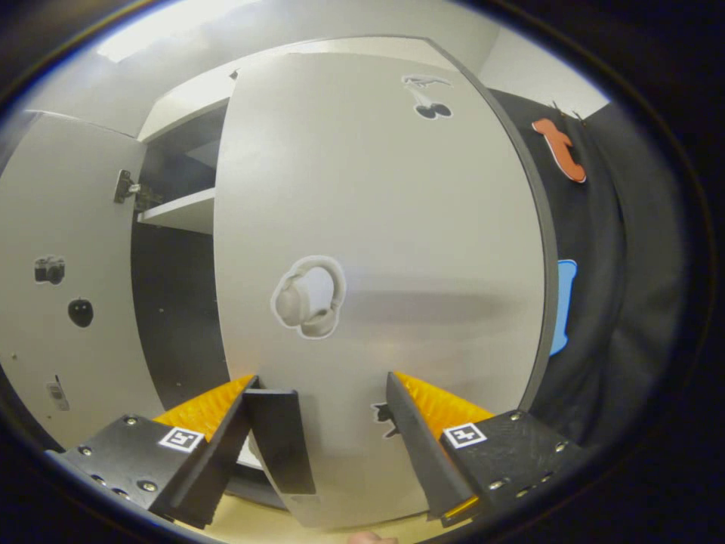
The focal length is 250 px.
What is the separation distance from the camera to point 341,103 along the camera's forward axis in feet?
0.490

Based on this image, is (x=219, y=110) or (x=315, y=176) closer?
(x=315, y=176)

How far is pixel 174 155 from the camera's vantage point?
0.907 ft

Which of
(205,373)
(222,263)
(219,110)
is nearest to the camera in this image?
(222,263)

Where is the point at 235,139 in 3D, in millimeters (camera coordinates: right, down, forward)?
(-93, -119, 142)

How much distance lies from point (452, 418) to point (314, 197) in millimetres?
159

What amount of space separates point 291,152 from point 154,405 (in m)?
0.411

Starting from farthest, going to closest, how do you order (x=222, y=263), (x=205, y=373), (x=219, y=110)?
(x=205, y=373), (x=219, y=110), (x=222, y=263)

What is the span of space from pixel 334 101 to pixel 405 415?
0.812 feet

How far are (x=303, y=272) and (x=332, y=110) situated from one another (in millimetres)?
144

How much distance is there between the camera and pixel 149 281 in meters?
0.251

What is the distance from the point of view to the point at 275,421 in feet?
0.375

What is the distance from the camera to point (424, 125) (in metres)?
0.153

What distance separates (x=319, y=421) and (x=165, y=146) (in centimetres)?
46.1

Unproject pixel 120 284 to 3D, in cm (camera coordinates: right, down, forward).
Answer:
(-30.3, 1.6, 19.0)

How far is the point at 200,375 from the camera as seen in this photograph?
1.113 ft

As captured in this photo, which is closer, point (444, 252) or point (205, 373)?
point (444, 252)

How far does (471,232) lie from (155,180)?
421mm

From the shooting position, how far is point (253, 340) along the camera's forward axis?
138 mm

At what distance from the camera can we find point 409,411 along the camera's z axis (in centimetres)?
10.0

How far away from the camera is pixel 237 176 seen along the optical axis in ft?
0.462

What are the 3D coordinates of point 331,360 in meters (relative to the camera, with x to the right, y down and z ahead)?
(-0.018, 0.063, 0.141)

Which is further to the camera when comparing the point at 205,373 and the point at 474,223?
the point at 205,373
